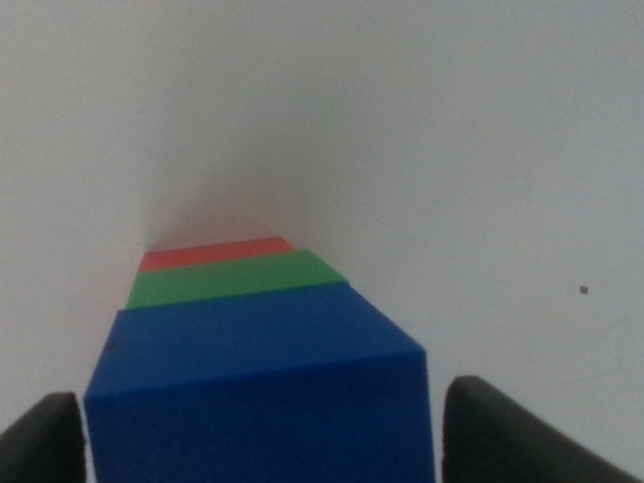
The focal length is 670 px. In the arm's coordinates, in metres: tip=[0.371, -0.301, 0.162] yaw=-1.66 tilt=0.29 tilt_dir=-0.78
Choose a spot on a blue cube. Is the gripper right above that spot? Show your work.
Blue cube: at (259, 414)
Spot straight below the gripper: (264, 424)
Error right in the picture ≈ -0.001 m
Error up in the picture ≈ 0.002 m
Picture right, in the arm's axes = (cos(yaw), sin(yaw)) = (cos(-1.66), sin(-1.66)) = (-0.089, -0.996)
Picture up, in the arm's axes = (-sin(yaw), cos(yaw)) = (0.996, -0.089)
Move = error right * picture right + error up * picture up = -0.001 * (-0.089, -0.996) + 0.002 * (0.996, -0.089) = (0.002, 0.001) m
Goal = tip + move = (0.371, -0.301) + (0.002, 0.001) = (0.373, -0.300) m
Length of the move = sqrt(0.002^2 + 0.001^2) = 0.002 m
Lined up (within 0.02 m)? 0.002 < 0.02, so yes
